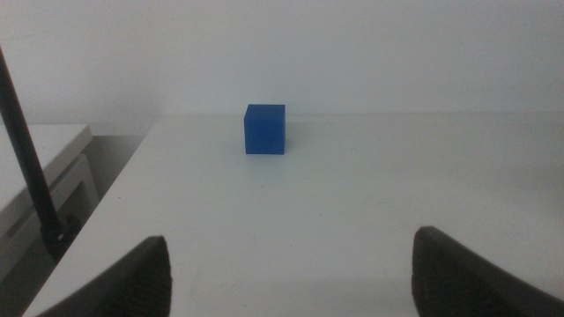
which of the spot at pixel (400, 84) and the spot at pixel (520, 283) does the camera see from farther away
the spot at pixel (400, 84)

What is the distance between the camera and the spot at pixel (285, 262), in inches? Round it.
14 inches

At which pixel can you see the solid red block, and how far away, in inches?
not visible

Point to the blue cube, then give the depth in inches.
(265, 129), 20 inches

the depth at the dark pole, in inches? Round it.
16 inches

